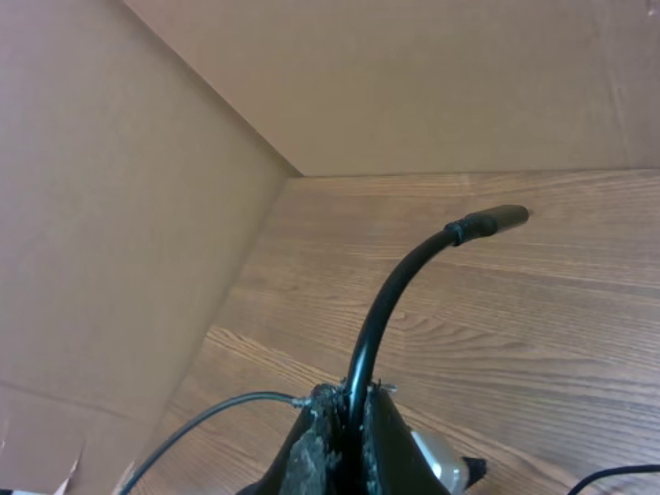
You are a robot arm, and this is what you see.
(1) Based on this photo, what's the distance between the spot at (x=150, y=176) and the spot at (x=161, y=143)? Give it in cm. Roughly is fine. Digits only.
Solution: 7
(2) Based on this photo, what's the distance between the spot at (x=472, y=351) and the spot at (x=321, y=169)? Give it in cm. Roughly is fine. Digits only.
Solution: 54
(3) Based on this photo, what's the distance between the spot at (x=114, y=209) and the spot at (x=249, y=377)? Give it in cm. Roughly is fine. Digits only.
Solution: 39
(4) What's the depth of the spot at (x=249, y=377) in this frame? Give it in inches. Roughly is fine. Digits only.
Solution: 32
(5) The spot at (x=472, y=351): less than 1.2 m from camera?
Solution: yes
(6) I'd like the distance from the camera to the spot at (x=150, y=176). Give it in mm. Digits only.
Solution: 877
